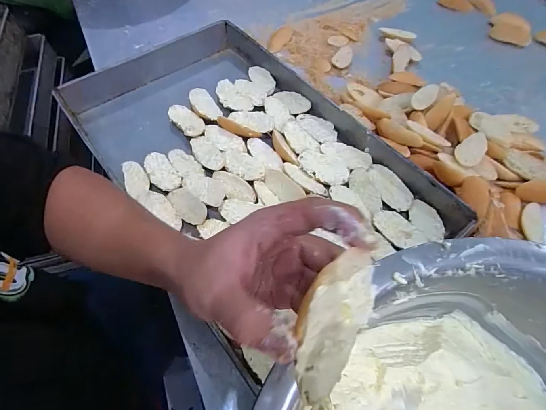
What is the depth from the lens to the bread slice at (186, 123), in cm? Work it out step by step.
Opposite edges: (171, 106), (200, 135)
True span across the line of sight ~ 7.5 cm
Apparent span = sqrt((200 - 171)**2 + (135 - 106)**2) = 41 px
Focal length ~ 320 px
Distance from the camera = focal length * true span / apparent span = 320 * 7.5 / 41 = 58.5 cm
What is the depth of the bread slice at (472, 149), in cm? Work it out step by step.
Opposite edges: (457, 161), (486, 137)
True span across the line of sight ~ 6.0 cm
Apparent span = sqrt((486 - 457)**2 + (161 - 137)**2) = 38 px
Distance from the camera = focal length * true span / apparent span = 320 * 6.0 / 38 = 50.5 cm
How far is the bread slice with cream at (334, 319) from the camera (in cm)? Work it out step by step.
Opposite edges: (369, 252), (301, 397)
True span across the line of sight ~ 8.1 cm
Apparent span = sqrt((369 - 301)**2 + (397 - 252)**2) = 160 px
Distance from the camera = focal length * true span / apparent span = 320 * 8.1 / 160 = 16.2 cm
